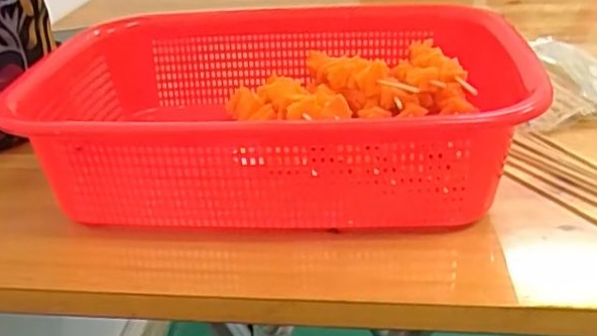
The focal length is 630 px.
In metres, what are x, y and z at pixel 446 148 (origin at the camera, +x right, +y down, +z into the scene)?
(0.079, -0.010, 0.344)

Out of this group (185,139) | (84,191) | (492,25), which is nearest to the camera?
(185,139)

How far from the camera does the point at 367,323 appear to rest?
1.116 ft

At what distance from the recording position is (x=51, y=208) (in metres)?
0.432

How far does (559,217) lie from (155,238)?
9.87 inches

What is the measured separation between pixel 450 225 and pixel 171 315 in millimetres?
173

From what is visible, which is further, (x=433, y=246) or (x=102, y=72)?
(x=102, y=72)

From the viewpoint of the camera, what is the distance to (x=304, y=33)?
1.749 feet

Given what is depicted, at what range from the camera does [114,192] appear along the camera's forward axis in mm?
382

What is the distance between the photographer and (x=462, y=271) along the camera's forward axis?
1.150ft

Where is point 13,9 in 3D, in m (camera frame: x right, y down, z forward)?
(-0.218, -0.120, 0.480)

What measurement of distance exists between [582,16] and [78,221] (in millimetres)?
632

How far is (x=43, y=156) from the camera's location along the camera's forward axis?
14.91 inches

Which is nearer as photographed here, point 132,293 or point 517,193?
point 132,293

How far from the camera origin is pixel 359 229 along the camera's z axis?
381 millimetres

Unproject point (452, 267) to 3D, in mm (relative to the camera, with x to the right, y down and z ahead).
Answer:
(87, 57, 358)

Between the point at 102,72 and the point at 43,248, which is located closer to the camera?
the point at 43,248

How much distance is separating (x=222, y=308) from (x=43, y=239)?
13.7 cm

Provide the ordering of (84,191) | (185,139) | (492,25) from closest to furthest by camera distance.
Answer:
1. (185,139)
2. (84,191)
3. (492,25)

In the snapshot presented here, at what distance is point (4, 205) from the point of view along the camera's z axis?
1.427 ft

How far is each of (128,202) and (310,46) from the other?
0.751 feet

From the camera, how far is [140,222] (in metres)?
0.393

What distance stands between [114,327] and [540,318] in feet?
2.736
